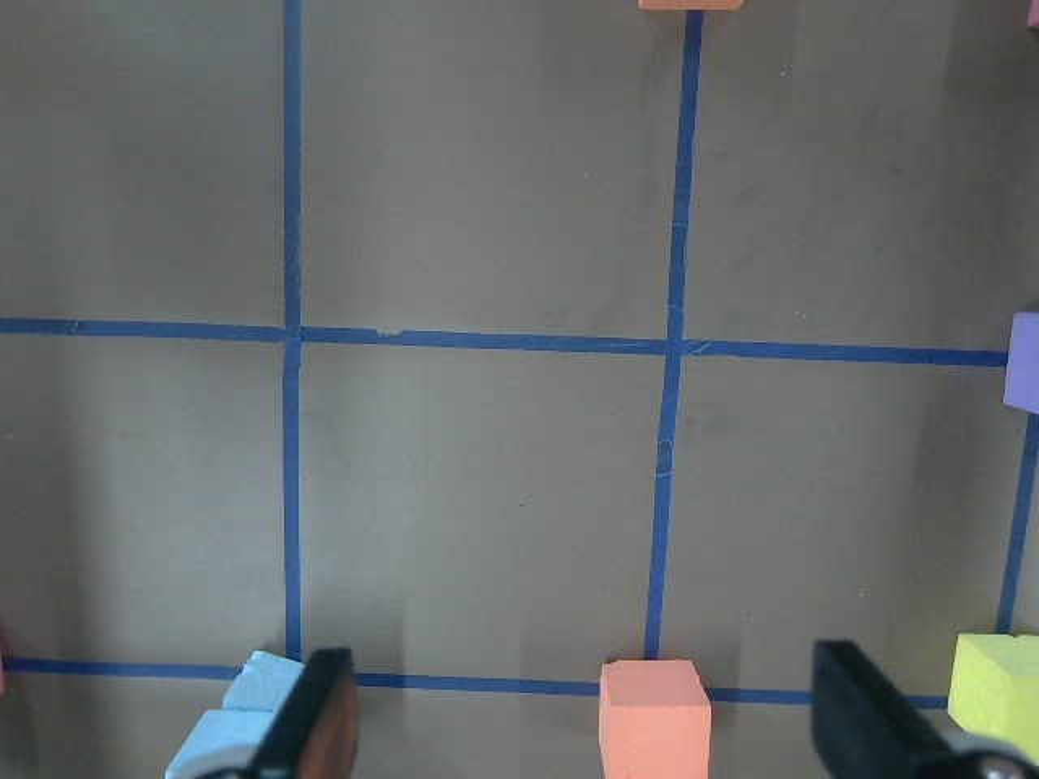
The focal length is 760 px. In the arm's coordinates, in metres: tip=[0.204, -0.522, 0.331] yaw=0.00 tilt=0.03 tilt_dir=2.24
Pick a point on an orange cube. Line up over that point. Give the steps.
Orange cube: at (655, 706)
Spot straight below the gripper: (551, 431)
Error right in the picture ≈ 0.060 m
Error up in the picture ≈ -0.167 m
Picture right, in the arm's axes = (cos(yaw), sin(yaw)) = (cos(0.00), sin(0.00)) = (1.000, 0.000)
Picture up, in the arm's axes = (-sin(yaw), cos(yaw)) = (0.000, 1.000)
Move = error right * picture right + error up * picture up = 0.060 * (1.000, 0.000) + (-0.167) * (0.000, 1.000) = (0.060, -0.167) m
Target = tip + move = (0.204, -0.522) + (0.060, -0.167) = (0.264, -0.689) m
Distance to move = sqrt(0.060^2 + (-0.167)^2) = 0.177 m
Lined up before moving (within 0.02 m)? 0.177 >= 0.02, so no
